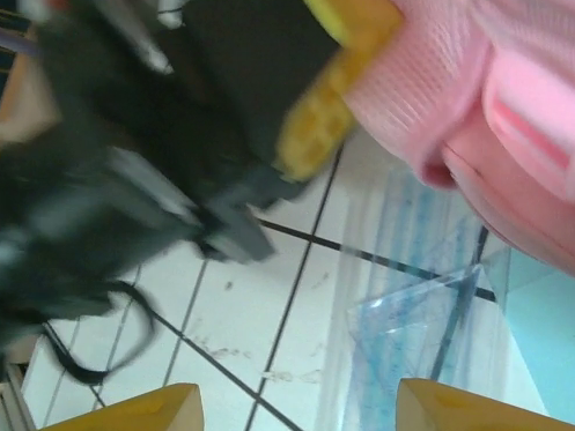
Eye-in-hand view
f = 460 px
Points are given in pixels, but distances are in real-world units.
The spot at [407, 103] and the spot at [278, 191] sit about 2 inches from each other.
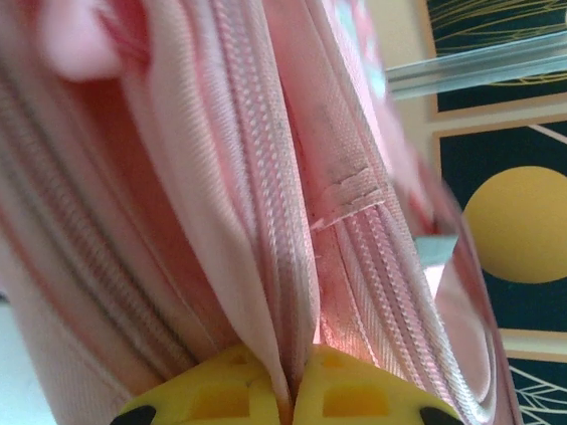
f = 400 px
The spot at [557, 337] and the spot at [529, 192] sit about 8 inches from each other.
